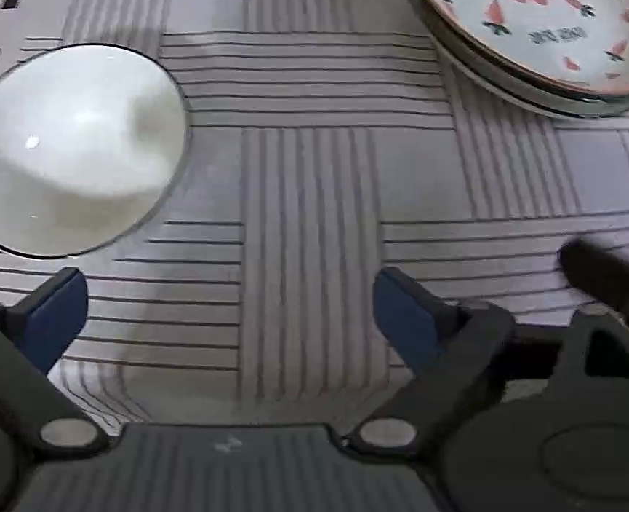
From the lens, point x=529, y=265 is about 28.8 centimetres away.
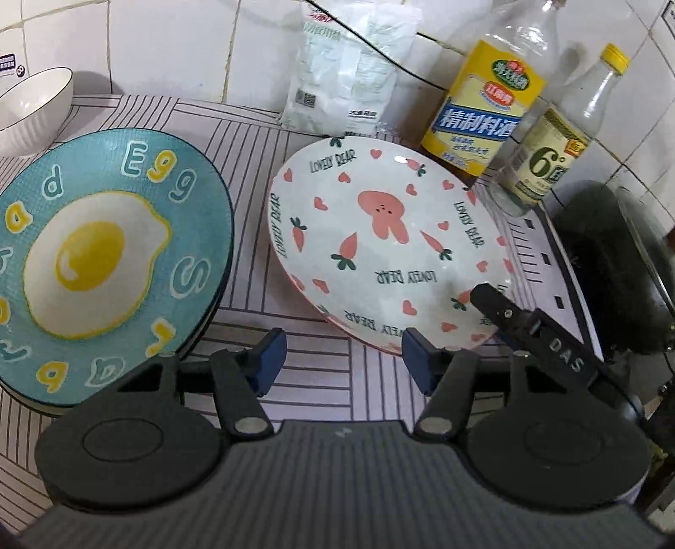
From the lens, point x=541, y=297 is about 28.2 centimetres away.
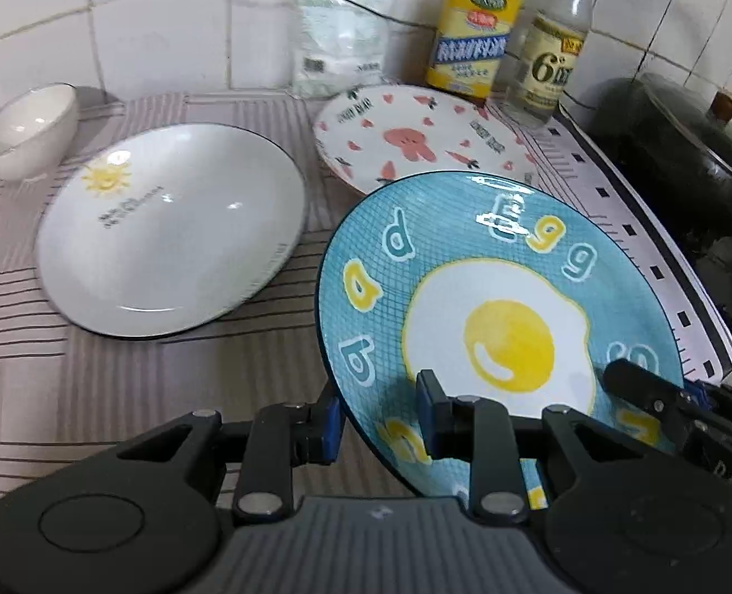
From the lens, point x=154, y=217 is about 27.2 centimetres away.
